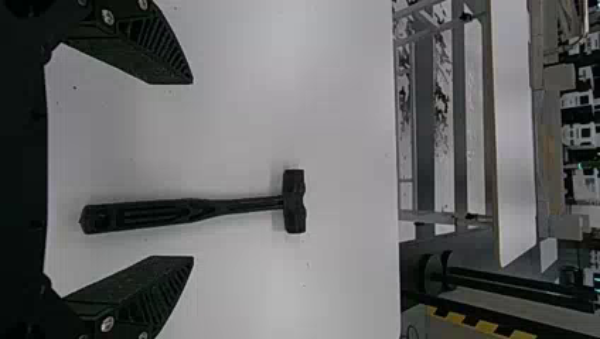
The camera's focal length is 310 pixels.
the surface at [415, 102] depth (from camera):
2204 mm
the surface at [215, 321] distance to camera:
287 mm
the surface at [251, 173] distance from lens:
325 mm
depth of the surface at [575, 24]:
7186 mm
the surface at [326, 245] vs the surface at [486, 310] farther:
The surface at [486, 310]
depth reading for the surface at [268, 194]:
339 mm
